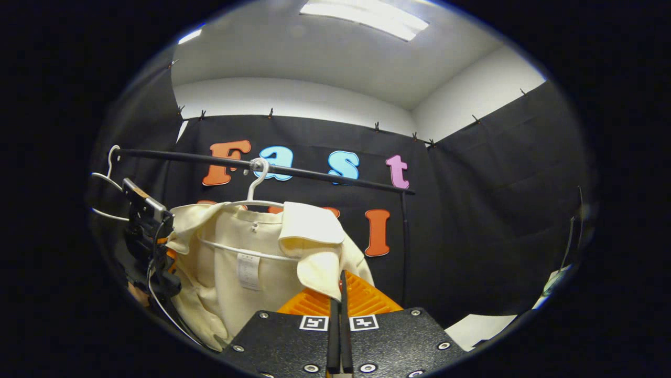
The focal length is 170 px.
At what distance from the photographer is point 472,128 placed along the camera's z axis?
927mm

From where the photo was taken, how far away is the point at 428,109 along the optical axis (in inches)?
70.10

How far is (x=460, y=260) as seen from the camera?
846mm

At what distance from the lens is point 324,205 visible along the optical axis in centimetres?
91.7

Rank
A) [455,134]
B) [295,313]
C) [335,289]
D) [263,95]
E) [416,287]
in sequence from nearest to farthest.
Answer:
1. [295,313]
2. [335,289]
3. [416,287]
4. [455,134]
5. [263,95]

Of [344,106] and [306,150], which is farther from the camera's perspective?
[344,106]

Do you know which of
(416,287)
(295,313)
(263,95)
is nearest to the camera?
(295,313)

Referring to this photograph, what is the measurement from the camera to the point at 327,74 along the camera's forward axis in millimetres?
1628

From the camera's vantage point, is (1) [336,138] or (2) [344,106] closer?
(1) [336,138]

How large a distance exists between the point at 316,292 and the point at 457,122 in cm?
208.9

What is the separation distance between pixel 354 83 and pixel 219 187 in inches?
81.51

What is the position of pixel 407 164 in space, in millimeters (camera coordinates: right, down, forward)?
(531, -240, 1163)

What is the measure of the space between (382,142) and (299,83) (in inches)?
60.47

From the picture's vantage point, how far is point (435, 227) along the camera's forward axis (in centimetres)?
106.2

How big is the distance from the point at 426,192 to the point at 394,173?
321 mm

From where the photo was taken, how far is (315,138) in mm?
1024

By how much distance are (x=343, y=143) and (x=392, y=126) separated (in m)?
1.252

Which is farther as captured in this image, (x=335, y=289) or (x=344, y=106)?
(x=344, y=106)

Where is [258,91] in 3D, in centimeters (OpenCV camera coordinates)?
(-90.9, -134.8, 146.9)

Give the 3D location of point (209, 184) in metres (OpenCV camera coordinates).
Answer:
(-0.723, -0.054, 0.758)

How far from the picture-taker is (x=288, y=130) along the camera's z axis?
1.003 meters

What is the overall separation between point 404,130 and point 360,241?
1.824 meters

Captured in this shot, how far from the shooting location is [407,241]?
1.421ft
